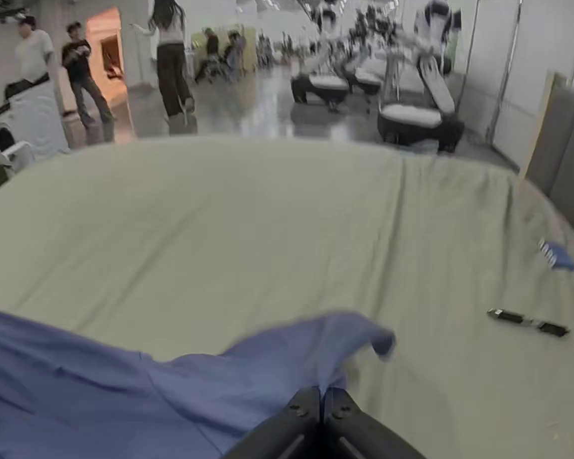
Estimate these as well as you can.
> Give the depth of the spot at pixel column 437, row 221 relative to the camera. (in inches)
18 inches
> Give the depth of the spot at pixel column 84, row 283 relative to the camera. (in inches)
14 inches
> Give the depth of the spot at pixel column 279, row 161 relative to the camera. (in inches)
27 inches
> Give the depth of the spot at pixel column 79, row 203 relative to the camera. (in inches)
22 inches
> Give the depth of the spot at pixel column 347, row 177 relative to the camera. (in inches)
24 inches
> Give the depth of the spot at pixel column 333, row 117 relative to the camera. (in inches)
118 inches
